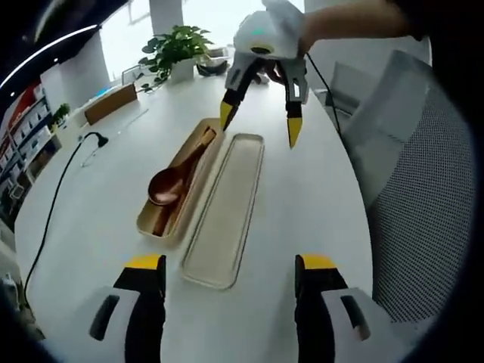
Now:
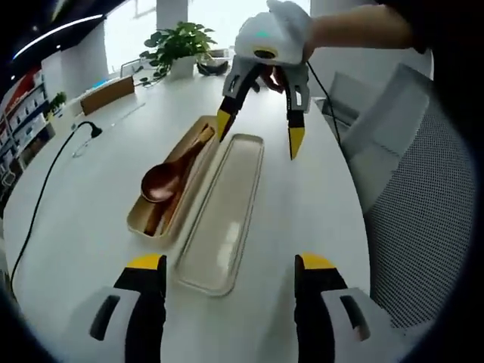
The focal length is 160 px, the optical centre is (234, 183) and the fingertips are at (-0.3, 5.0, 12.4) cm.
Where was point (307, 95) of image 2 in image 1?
[305, 87]
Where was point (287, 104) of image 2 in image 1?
[286, 96]
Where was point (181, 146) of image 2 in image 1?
[185, 150]
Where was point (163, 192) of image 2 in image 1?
[168, 195]
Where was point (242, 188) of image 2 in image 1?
[243, 187]
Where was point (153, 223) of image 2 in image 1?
[161, 225]
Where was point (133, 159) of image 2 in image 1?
[139, 164]
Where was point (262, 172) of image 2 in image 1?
[263, 171]
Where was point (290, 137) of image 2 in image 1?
[289, 127]
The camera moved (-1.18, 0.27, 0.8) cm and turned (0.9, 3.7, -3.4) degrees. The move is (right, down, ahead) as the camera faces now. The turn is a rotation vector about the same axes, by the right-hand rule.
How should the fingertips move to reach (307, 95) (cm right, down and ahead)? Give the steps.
In image 1: (305, 87)
Lens distortion: too large to triangulate
Depth ≈ 16.5 cm
Right of the camera ≈ 9.2 cm
Down from the camera ≈ -11.0 cm
From the fingertips = (right, down, depth) − fingertips = (9.2, -11.0, 16.5) − (-0.3, 5.0, 12.4) = (9.5, -16.0, 4.1) cm
Would the fingertips close on that exact spot? no
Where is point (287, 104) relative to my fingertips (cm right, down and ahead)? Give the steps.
In image 1: (286, 96)
Lens distortion: too large to triangulate
Depth ≈ 18.0 cm
Right of the camera ≈ 6.8 cm
Down from the camera ≈ -10.0 cm
From the fingertips = (right, down, depth) − fingertips = (6.8, -10.0, 18.0) − (-0.3, 5.0, 12.4) = (7.1, -15.0, 5.6) cm
Would the fingertips close on that exact spot? no
